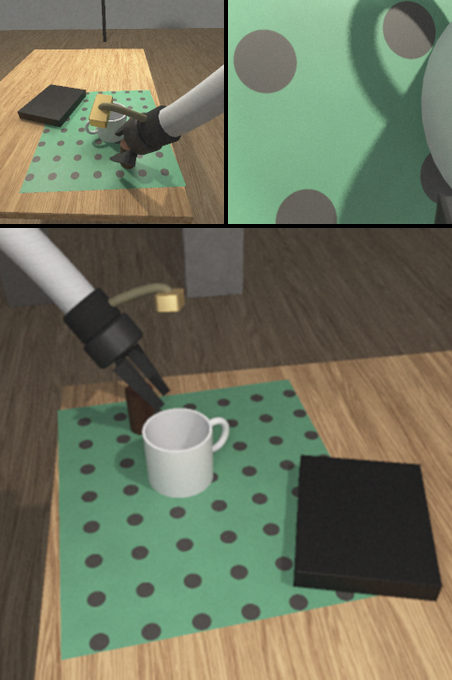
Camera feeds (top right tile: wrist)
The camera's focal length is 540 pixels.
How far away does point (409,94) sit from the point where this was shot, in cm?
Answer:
~20.0 centimetres.
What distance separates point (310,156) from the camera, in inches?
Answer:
~7.3 inches.
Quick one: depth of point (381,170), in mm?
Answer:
~194 millimetres.
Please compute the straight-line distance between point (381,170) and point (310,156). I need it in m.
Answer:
~0.027 metres.
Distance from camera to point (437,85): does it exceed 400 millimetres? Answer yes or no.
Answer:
No.
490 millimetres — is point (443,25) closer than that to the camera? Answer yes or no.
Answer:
Yes.
